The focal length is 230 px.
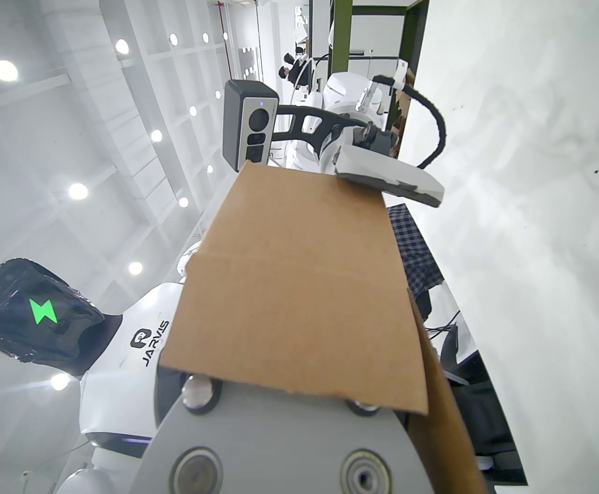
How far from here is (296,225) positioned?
0.277 feet

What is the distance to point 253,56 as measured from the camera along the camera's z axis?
18.538ft

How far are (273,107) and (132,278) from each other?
4897mm

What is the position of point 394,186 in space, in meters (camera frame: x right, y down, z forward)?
(0.052, -0.025, 0.116)

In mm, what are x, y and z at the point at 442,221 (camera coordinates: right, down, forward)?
(266, -25, 393)

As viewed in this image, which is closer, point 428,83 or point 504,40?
point 504,40

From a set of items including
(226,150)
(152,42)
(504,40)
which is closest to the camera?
(226,150)

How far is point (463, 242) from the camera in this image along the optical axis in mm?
337

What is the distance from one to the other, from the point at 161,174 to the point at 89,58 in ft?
6.83

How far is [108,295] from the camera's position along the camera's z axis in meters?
3.63

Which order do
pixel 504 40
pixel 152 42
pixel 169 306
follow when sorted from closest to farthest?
pixel 504 40 → pixel 169 306 → pixel 152 42

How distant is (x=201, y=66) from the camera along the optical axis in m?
5.01

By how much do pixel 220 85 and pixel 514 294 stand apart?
23.437ft

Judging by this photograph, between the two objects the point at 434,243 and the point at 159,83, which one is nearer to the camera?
the point at 434,243

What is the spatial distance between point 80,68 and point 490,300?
16.815ft

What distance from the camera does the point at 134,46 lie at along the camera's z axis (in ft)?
11.58

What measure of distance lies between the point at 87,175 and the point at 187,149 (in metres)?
2.02

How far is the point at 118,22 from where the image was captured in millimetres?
3349

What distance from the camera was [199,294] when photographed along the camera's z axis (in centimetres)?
6.4

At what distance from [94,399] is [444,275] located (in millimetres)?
614

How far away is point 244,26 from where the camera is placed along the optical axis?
5313 millimetres

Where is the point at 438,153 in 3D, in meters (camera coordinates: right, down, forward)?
(0.144, -0.082, 0.218)

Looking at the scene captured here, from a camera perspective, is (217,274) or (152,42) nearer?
(217,274)
